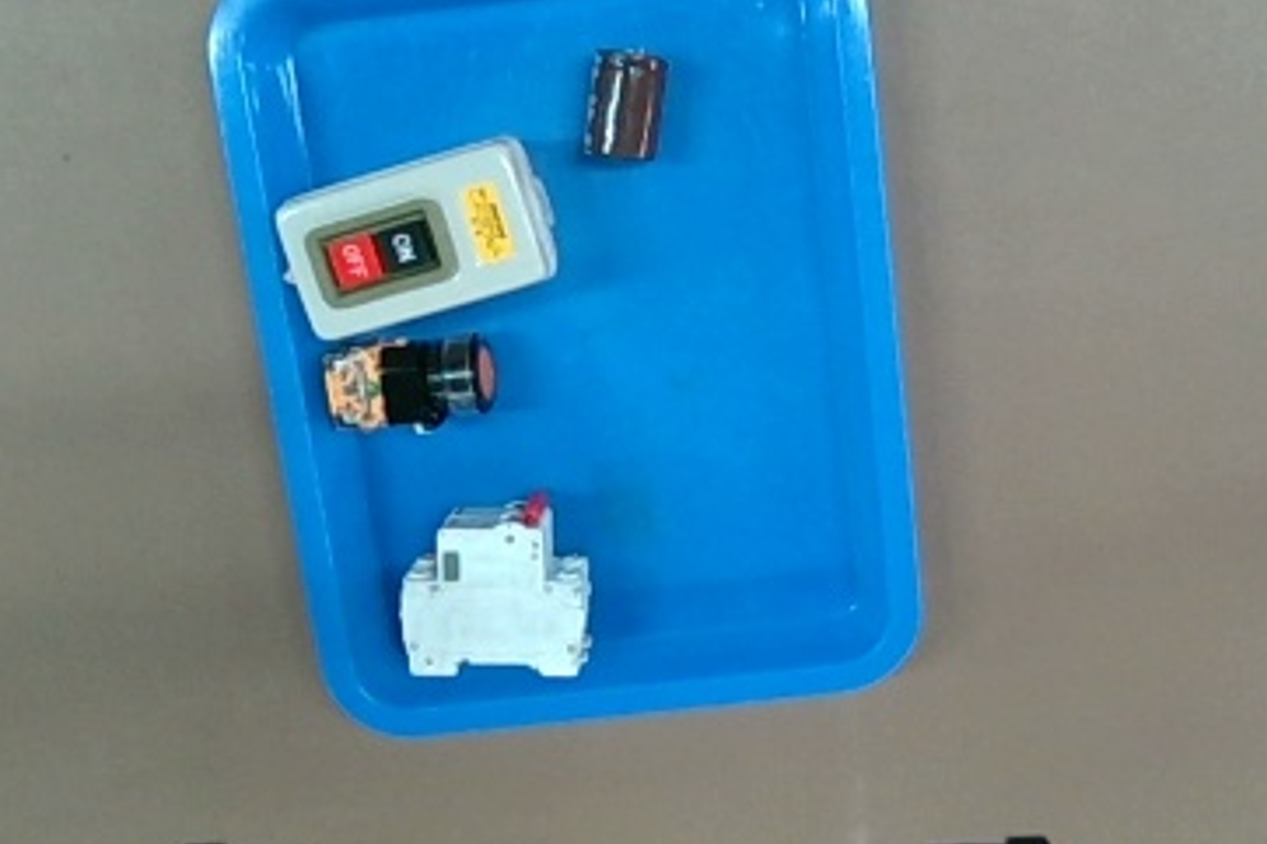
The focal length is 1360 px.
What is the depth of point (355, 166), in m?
0.574
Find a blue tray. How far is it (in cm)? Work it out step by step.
Pixel: (701, 404)
Edges: (267, 360), (890, 285)
Span in the image = √((890 − 267)² + (360 − 285)²) = 627 px
Real span ≈ 25.9 cm
Depth = focal length × real span ÷ span in the image = 1360 × 25.9 ÷ 627 = 56.2 cm
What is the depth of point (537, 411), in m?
0.597
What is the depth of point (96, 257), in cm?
58.3
